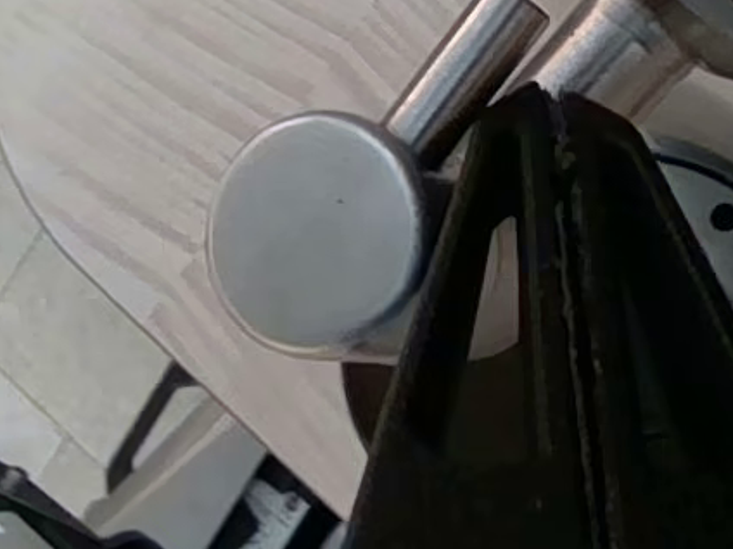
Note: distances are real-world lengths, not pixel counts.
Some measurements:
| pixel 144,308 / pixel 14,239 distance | 111.4 centimeters |
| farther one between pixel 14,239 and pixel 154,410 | pixel 14,239 |
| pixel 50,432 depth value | 143.1 centimeters |
